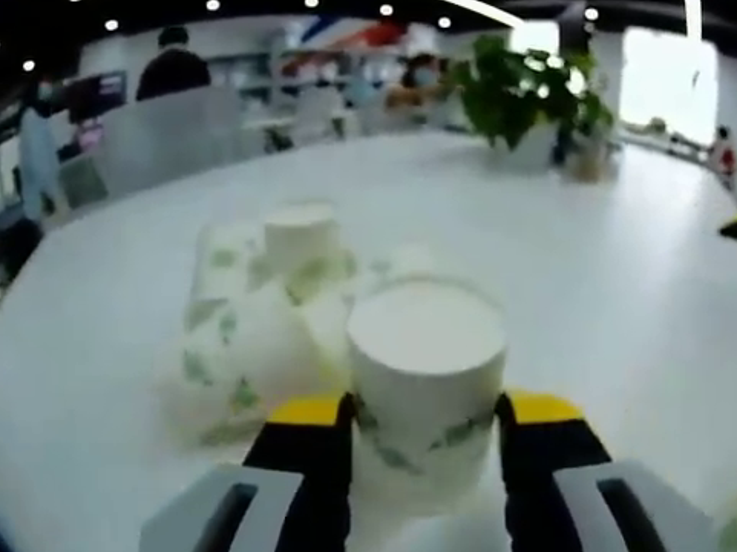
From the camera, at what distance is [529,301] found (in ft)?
0.781

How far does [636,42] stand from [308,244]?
5819 millimetres

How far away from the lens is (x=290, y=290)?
17.1 cm

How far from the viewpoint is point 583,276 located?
26.0 cm

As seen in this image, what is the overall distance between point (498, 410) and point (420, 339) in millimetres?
38

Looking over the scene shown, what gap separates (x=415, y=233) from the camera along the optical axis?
36.0 centimetres

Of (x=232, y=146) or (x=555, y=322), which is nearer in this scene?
(x=555, y=322)

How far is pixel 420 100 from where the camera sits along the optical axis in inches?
52.53

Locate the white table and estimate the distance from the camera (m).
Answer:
[628,262], 0.270 m

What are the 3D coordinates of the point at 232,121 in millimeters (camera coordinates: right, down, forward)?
(-420, -442, 834)

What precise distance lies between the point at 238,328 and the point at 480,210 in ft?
1.186

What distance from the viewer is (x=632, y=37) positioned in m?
2.683

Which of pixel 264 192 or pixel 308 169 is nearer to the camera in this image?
pixel 264 192

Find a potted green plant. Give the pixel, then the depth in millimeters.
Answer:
(524,101), 522 millimeters

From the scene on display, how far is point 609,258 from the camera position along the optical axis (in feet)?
0.927

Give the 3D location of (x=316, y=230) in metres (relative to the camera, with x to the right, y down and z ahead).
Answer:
(-0.030, -0.025, 0.185)

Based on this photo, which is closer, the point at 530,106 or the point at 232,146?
the point at 530,106

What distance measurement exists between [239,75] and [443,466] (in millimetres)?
5254

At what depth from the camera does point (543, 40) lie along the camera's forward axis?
3877 millimetres
